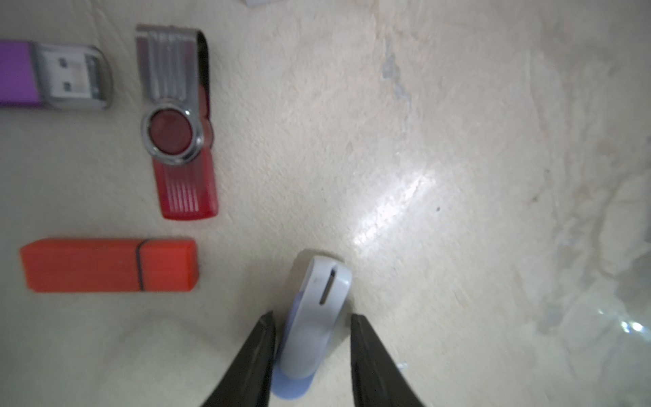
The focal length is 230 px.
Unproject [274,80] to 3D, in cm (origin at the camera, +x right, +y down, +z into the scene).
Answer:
(-1.4, -3.6, 7.4)

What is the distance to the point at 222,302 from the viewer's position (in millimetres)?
87

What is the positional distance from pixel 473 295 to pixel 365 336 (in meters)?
0.055

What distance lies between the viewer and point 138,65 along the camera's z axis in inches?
2.64

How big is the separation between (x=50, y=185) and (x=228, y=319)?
72 mm

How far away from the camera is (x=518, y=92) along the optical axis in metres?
0.083

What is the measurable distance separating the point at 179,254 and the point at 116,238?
23 millimetres

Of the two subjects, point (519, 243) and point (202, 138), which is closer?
point (202, 138)

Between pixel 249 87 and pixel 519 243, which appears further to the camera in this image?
pixel 519 243

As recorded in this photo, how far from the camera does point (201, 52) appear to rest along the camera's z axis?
70 millimetres

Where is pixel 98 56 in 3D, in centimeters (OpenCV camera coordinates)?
(-6.3, -3.9, 6.6)

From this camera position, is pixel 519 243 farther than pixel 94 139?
Yes

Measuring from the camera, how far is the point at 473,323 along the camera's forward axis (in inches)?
4.06

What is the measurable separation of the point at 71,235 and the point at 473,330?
164 millimetres

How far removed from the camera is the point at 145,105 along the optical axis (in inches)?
2.75

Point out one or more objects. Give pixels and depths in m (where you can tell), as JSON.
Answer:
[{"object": "purple drive", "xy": [21, 76]}, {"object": "orange capped drive", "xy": [109, 266], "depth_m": 0.075}, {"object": "beige table", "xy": [457, 141], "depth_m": 0.085}, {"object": "pale grey flash drive", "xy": [314, 327], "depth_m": 0.084}, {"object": "red swivel drive", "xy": [179, 141], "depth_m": 0.070}]

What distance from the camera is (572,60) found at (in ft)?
0.272

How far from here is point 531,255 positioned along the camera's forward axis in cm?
9.8
